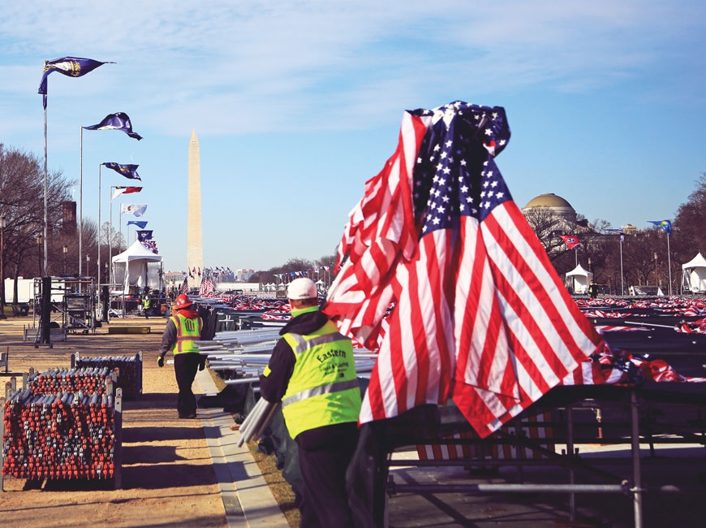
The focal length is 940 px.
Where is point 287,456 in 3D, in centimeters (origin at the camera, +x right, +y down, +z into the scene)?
(-64, 187, 919)

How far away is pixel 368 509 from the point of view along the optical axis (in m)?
6.23

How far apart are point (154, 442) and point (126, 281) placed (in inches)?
1755

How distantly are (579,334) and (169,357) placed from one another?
22.9 meters

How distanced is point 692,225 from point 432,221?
72.9 meters

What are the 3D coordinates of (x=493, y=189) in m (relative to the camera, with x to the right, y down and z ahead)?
(0.97, -0.51, 6.53)

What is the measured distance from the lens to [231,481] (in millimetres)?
9680

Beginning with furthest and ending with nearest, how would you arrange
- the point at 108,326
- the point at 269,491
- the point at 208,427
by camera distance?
the point at 108,326
the point at 208,427
the point at 269,491

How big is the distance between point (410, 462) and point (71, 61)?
1013 inches

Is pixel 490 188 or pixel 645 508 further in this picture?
pixel 645 508

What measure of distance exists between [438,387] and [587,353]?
988 mm

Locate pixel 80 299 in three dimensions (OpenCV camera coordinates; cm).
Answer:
(-1224, 159, 4244)

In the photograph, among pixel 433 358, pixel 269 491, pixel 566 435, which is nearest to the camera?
pixel 433 358

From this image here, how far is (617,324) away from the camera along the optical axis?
69.3 ft

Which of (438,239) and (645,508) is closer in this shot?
(438,239)

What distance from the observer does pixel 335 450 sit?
623 cm

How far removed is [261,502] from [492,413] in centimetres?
339

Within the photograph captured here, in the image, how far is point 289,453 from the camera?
9.12 metres

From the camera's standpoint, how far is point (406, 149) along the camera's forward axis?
6641mm

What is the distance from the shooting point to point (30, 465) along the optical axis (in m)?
9.09

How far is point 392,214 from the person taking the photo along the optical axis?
6613 millimetres

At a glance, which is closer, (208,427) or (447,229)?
(447,229)

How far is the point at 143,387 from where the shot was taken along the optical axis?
1888cm
